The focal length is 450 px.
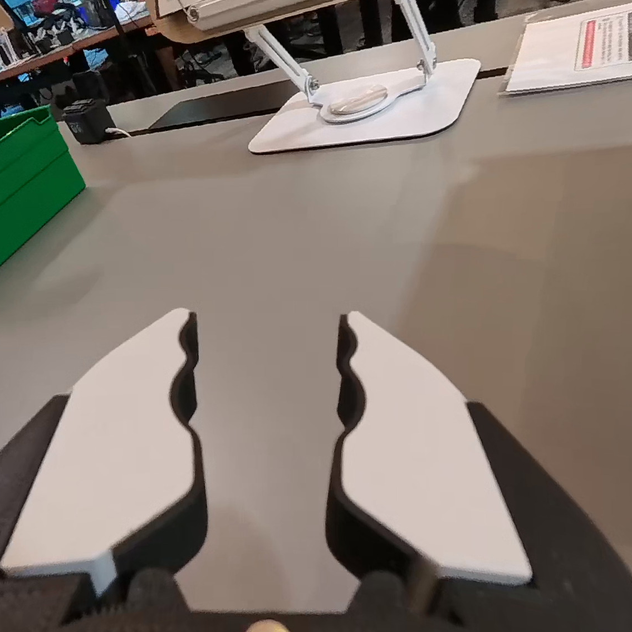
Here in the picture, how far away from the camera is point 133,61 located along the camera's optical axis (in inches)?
80.64

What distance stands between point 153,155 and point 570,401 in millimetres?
579

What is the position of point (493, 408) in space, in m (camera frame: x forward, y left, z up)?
(0.216, -0.080, -0.044)

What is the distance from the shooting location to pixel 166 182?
0.523m

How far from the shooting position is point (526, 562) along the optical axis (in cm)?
6.6

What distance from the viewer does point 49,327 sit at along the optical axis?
0.363 m

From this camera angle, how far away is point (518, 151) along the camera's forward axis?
371 mm

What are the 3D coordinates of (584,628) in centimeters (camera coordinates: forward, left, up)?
(5.9, -3.3, -4.0)

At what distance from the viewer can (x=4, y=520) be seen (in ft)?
0.202

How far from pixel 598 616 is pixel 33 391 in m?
0.350

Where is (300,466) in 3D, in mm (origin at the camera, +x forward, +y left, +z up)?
(216, 9, -74)

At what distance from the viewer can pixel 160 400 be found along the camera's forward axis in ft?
0.290

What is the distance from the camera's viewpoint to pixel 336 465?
79 mm

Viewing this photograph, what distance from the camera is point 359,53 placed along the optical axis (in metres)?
0.666
